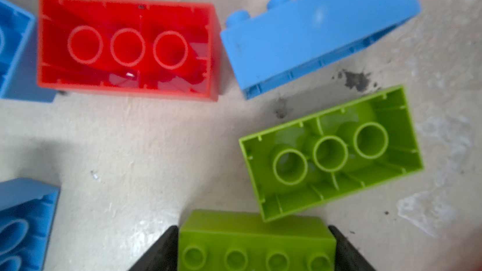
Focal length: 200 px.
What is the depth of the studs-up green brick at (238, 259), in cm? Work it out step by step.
Real size ≈ 6.1 cm
Edge pixels: (178, 258), (333, 262)
Size in the image = sqrt((333 - 178)^2 + (262 - 258)^2) = 155 px
Depth = focal length * real size / size in the image = 200 * 6.1 / 155 = 7.9 cm
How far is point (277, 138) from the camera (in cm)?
9.2
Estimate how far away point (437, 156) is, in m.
0.096
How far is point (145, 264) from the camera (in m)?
0.071
